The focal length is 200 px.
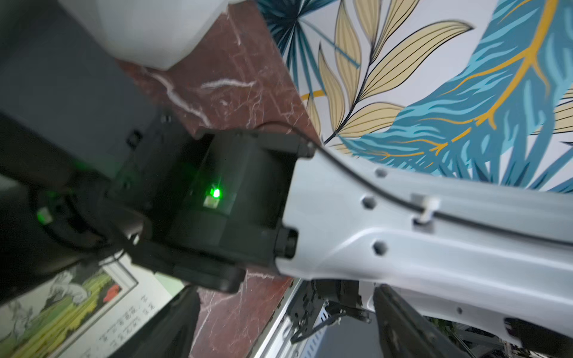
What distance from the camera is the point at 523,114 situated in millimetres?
371

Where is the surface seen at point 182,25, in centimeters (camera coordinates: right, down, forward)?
(-12.3, -17.1, 23.9)

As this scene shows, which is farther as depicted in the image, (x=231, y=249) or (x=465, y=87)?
(x=465, y=87)

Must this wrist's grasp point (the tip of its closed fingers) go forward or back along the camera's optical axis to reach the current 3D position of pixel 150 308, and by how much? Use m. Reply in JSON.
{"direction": "forward", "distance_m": 0.154}

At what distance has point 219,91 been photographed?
371 mm

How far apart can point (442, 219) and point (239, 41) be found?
0.473 meters

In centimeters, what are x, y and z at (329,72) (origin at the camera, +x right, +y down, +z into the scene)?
(11.5, -26.0, 52.9)

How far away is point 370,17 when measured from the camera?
42.3 cm

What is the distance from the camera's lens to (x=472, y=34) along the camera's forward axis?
1.173 ft

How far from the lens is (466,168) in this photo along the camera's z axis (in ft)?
1.519

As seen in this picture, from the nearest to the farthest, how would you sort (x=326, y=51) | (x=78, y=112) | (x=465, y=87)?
(x=78, y=112)
(x=465, y=87)
(x=326, y=51)

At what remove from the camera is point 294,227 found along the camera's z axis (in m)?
0.088

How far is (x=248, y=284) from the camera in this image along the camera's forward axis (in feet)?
1.131

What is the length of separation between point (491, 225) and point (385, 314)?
5.6 centimetres

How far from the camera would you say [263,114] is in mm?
436

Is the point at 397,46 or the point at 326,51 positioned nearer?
the point at 397,46

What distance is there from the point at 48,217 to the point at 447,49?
1.905ft

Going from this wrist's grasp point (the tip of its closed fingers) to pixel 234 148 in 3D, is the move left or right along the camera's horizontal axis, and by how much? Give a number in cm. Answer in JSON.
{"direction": "left", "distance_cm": 2.7}

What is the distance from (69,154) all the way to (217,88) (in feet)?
1.104

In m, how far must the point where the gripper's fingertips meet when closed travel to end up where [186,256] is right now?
0.050

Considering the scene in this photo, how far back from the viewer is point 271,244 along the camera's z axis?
0.086m

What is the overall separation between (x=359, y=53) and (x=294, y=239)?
51.1 cm

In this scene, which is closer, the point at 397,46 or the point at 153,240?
the point at 153,240

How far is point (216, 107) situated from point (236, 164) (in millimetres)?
298

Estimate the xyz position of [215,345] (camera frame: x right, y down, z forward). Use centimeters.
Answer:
(-10.3, 23.0, 29.3)

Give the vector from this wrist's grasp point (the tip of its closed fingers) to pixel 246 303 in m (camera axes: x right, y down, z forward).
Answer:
(-0.065, 0.148, 0.241)

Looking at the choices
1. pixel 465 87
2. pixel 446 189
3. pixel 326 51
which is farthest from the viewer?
pixel 326 51
